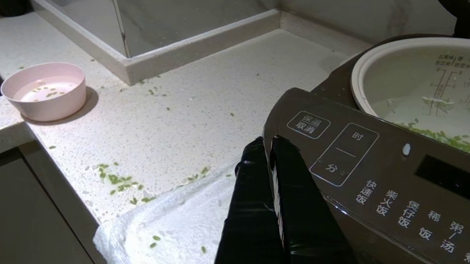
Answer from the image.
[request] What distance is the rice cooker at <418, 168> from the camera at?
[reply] Roughly 16.1 centimetres.
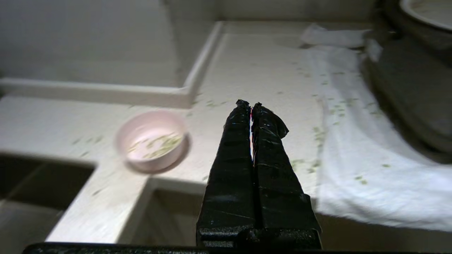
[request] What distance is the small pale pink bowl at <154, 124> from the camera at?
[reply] Roughly 43.3 centimetres.
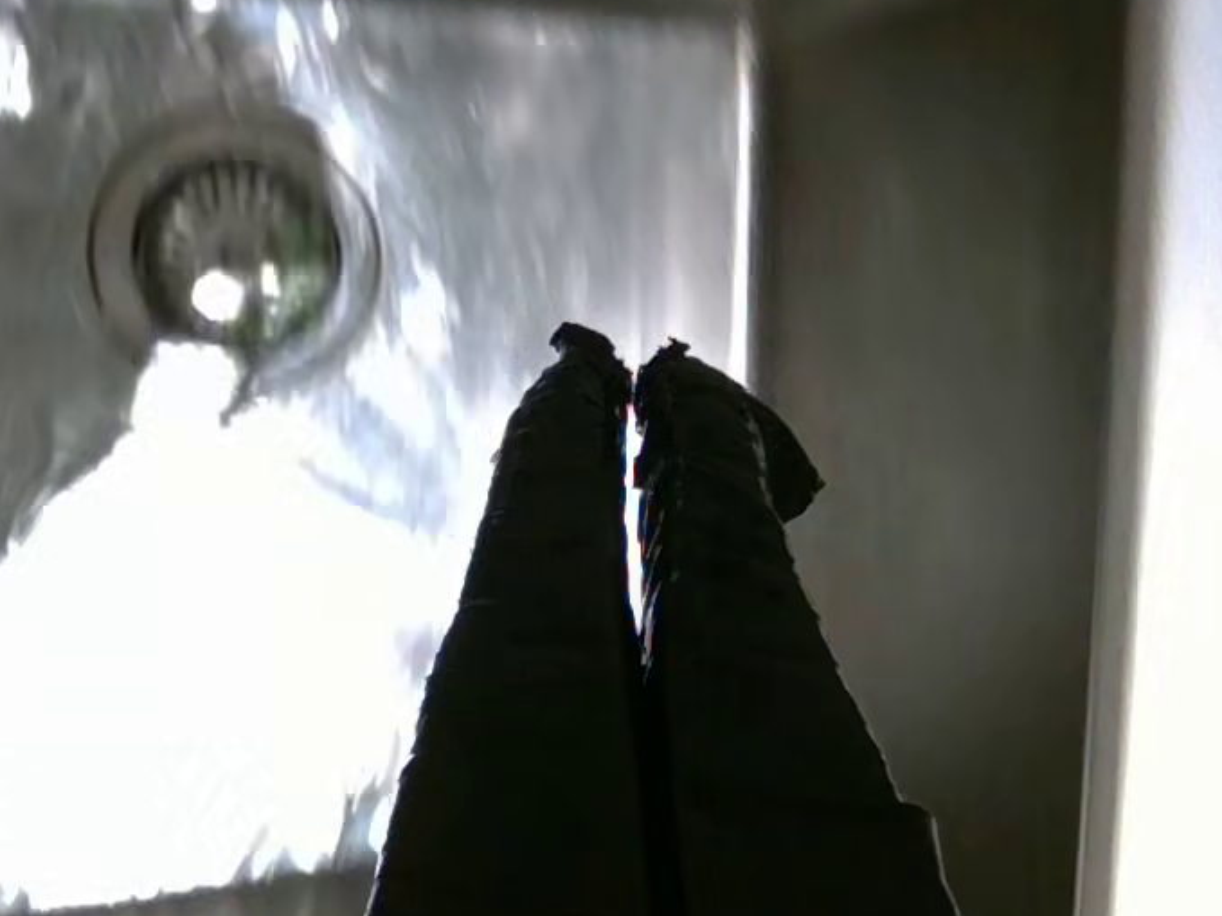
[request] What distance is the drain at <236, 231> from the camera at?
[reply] Roughly 48.1 centimetres.
